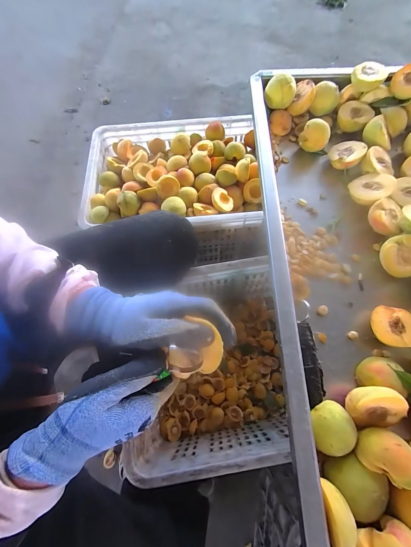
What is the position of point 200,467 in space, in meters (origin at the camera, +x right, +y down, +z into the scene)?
(-0.008, 0.320, 0.390)

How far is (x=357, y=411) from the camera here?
0.27 meters

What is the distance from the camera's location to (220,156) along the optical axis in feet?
2.25

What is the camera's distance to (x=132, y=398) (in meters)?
0.21

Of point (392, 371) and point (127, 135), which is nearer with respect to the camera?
point (392, 371)

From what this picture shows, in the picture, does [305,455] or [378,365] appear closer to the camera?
[305,455]

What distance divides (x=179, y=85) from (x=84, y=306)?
1.39 meters

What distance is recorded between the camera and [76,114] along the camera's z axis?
3.937ft

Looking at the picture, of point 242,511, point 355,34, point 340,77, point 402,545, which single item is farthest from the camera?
point 355,34

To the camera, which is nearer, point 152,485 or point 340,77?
point 152,485

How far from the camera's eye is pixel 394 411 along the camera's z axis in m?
0.26

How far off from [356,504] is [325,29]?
2.04m

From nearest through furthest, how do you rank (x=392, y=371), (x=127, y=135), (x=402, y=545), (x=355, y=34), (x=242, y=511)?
(x=402, y=545) → (x=392, y=371) → (x=242, y=511) → (x=127, y=135) → (x=355, y=34)

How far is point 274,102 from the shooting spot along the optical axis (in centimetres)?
46.6

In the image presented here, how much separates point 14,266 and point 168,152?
0.64m

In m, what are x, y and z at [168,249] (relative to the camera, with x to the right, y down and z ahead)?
(-0.068, -0.044, 0.442)

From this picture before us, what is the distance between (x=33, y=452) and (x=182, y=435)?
448 millimetres

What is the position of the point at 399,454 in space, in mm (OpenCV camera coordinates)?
(190, 177, 232)

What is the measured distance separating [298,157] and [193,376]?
1.827 ft

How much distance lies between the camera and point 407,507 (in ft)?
0.79

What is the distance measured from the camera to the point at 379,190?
381 millimetres

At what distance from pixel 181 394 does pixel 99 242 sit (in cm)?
42.9

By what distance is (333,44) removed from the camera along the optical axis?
137.1 cm
